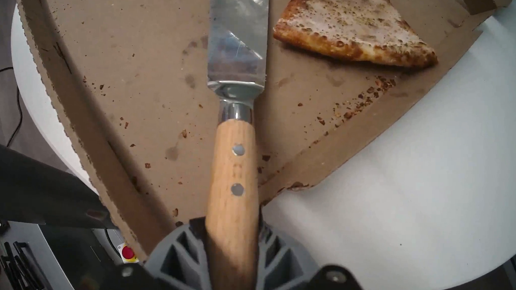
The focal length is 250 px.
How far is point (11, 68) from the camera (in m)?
1.184
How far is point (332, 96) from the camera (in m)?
0.189
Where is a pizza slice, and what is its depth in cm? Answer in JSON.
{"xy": [340, 15], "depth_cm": 19.5}
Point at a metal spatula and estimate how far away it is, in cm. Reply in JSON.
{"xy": [237, 49], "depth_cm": 16.9}
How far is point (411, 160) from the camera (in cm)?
17.3
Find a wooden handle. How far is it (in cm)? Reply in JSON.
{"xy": [232, 211], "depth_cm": 9.7}
